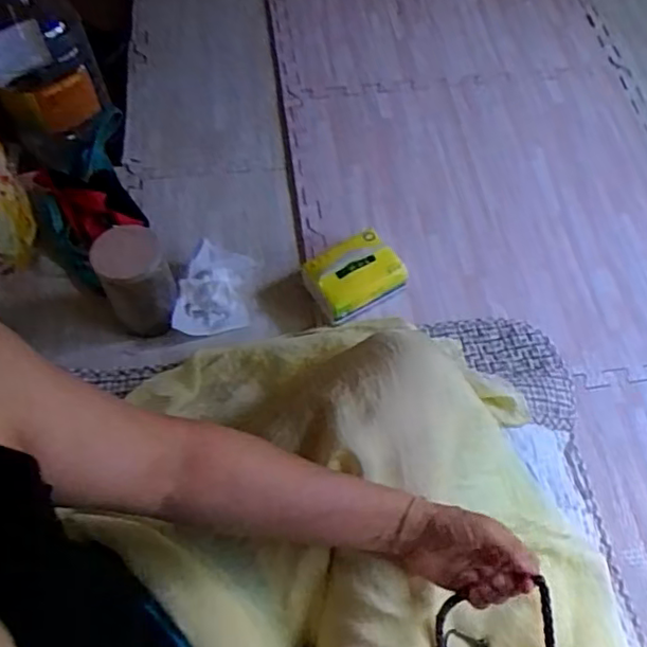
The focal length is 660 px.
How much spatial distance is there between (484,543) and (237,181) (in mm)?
722

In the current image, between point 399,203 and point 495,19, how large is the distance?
1.629 feet

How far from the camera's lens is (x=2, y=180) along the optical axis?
0.872 metres

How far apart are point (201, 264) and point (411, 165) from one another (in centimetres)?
36.5

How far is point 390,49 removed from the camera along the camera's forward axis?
1.216m

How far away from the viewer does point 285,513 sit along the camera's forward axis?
0.506 meters

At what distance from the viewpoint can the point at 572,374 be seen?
2.810ft

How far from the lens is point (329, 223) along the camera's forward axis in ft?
3.243

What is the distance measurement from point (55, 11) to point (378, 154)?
0.499 metres

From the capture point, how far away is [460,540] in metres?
0.535

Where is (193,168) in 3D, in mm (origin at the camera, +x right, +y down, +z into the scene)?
(-209, -249, 1074)

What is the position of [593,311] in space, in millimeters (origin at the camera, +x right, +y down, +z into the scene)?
(386, -17, 926)

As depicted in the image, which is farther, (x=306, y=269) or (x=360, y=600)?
(x=306, y=269)

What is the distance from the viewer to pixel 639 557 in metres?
0.749

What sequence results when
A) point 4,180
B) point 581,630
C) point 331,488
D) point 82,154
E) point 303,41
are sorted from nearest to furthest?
point 331,488 → point 581,630 → point 4,180 → point 82,154 → point 303,41

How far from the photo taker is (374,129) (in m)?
1.090

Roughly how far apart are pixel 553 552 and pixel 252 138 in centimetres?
78.6

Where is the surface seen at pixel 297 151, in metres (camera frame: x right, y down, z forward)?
(-0.042, -0.280, 1.079)

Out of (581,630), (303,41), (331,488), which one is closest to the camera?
(331,488)

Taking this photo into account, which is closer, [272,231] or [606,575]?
[606,575]

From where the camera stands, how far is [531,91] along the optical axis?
1.137 metres

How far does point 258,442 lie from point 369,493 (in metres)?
0.101
